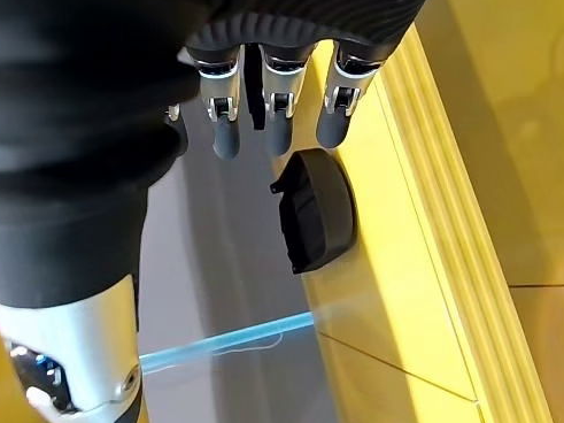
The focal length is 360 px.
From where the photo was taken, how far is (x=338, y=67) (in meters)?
0.13

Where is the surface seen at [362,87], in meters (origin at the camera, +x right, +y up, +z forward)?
(0.030, 0.047, 0.140)

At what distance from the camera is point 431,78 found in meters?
0.28

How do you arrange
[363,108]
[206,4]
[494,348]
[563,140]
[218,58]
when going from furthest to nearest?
[563,140], [363,108], [494,348], [218,58], [206,4]

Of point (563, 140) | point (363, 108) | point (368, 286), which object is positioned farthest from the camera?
point (563, 140)

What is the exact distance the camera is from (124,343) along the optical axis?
2.81 inches

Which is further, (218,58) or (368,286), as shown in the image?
(368,286)

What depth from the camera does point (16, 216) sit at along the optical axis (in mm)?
50

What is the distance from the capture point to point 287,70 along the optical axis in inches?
5.70

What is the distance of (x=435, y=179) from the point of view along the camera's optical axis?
26.4 cm

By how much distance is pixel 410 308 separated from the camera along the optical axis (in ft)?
1.02

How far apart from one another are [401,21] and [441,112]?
0.674 feet

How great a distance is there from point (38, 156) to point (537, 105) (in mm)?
680

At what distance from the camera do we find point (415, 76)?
0.27 m

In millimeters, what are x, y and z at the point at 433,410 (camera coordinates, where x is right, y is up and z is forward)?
(126, -167, 316)

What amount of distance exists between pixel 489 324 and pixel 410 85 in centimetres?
17.5

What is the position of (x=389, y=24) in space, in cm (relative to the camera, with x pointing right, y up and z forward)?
(2.6, 4.5, 8.9)

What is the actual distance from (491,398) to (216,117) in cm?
24.8

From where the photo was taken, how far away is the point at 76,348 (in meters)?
0.06

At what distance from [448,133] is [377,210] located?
0.09m

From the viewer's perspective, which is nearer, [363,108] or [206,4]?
[206,4]

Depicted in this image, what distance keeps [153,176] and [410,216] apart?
246 millimetres

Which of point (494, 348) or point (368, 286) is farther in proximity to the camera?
point (368, 286)
